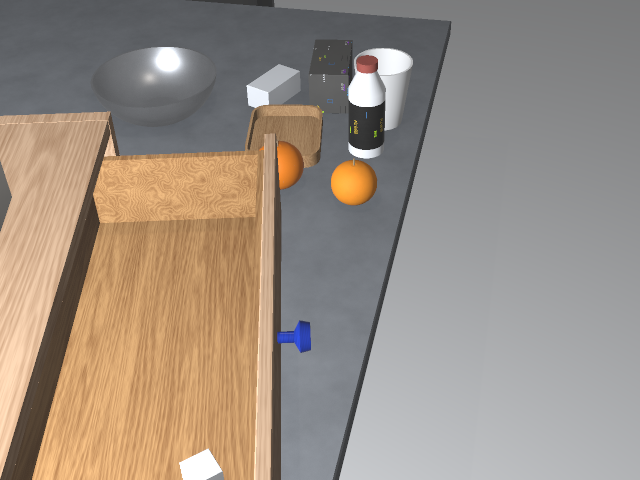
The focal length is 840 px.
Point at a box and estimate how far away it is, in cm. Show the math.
Location: (274, 87)
Endpoints: (249, 104), (299, 71)
Span in pixels = √((299 - 249)² + (104 - 71)²) = 60 px
Physical span ≈ 10.0 cm
Distance from the camera = focal length · physical span / span in pixels = 840 · 10.0 / 60 = 140.0 cm
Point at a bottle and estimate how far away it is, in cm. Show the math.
Location: (366, 110)
Endpoints: (367, 55), (367, 157)
Span in pixels = 157 - 55 = 102 px
Physical span ≈ 15.2 cm
Distance from the camera = focal length · physical span / span in pixels = 840 · 15.2 / 102 = 125.2 cm
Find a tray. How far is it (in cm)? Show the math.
Location: (288, 128)
Endpoints: (248, 131), (321, 137)
Span in pixels = √((321 - 248)² + (137 - 131)²) = 73 px
Physical span ≈ 11.3 cm
Distance from the camera = focal length · physical span / span in pixels = 840 · 11.3 / 73 = 130.0 cm
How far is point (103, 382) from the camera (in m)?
0.748
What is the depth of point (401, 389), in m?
1.751
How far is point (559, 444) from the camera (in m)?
1.637
